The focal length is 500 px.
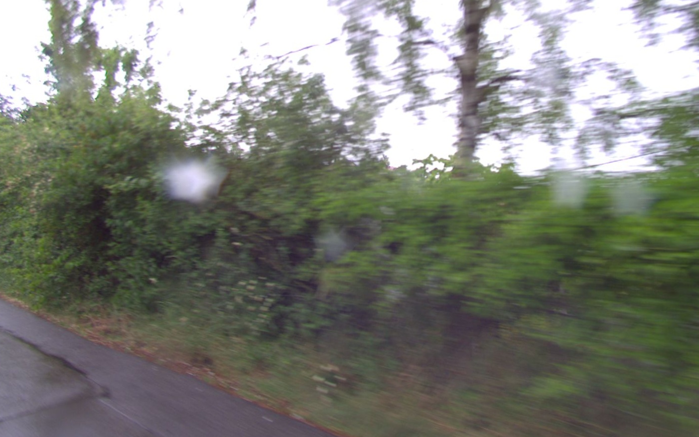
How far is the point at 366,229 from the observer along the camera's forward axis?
442 centimetres

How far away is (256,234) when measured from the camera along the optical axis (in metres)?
5.32

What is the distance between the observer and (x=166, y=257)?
6.66 meters

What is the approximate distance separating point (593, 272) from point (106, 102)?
25.5 ft

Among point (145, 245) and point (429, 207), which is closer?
point (429, 207)

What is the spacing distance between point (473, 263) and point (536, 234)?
22.1 inches

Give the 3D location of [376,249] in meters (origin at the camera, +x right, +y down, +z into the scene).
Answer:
(0.22, 0.24, 3.99)

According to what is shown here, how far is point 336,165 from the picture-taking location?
4879 mm

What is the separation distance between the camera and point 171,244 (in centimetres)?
636

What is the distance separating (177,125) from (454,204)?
4228 millimetres

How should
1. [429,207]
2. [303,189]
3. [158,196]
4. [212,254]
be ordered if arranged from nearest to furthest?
[429,207], [303,189], [212,254], [158,196]

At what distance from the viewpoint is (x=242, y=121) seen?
6.49 meters

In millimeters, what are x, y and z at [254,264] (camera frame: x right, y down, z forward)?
(-1000, 469, 5363)

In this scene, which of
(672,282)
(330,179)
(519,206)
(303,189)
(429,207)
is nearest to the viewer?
(672,282)

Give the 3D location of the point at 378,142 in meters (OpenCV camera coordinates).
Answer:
(0.26, -0.64, 4.27)

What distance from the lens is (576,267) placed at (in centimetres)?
275

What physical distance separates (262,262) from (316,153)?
1.40 meters

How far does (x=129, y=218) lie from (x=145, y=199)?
1.36ft

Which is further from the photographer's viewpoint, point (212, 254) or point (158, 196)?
point (158, 196)

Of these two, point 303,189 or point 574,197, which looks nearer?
point 574,197

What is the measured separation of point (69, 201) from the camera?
768 centimetres

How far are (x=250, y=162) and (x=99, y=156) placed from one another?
191cm

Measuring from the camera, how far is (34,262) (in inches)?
373
